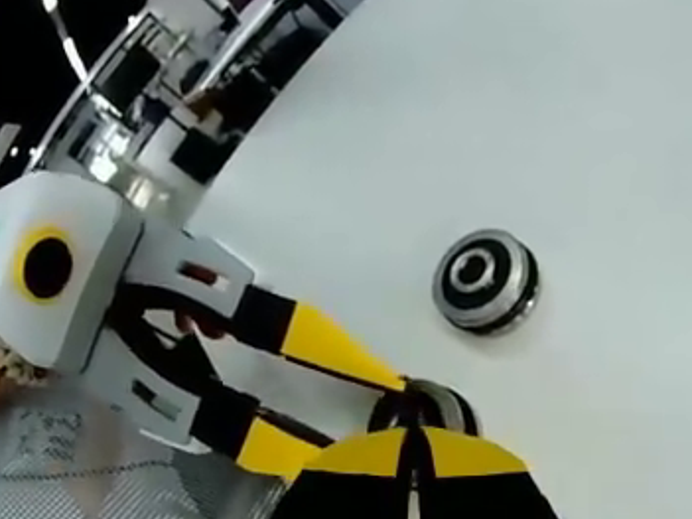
Report the depth value at the held wheel near (x=432, y=409). (in cm)
14.2 cm
The spot at (x=531, y=391) — depth, in cm?
13.7 cm
How much distance separates the camera from the spot at (x=507, y=324), in cm?
15.5 cm
Say how far the held wheel near (x=432, y=409) is from the spot at (x=478, y=147). (in cm)
15.3 cm
Where along the depth axis is the spot at (x=558, y=302), counting from the camera, in cm?
14.6 cm
What's the range from the camera to the spot at (x=468, y=14), in cm?
33.7 cm
